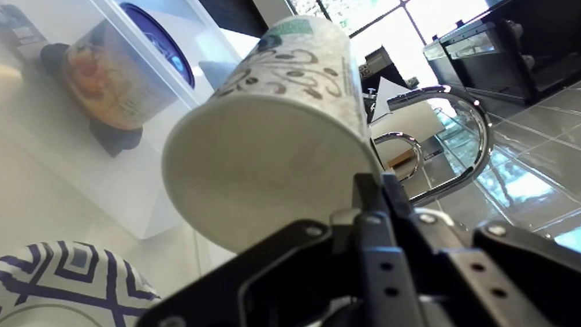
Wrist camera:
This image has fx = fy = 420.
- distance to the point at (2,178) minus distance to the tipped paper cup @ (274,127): 12 centimeters
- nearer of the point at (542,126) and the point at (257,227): the point at (257,227)
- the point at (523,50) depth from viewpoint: 172 centimeters
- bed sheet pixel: no bed sheet in this image
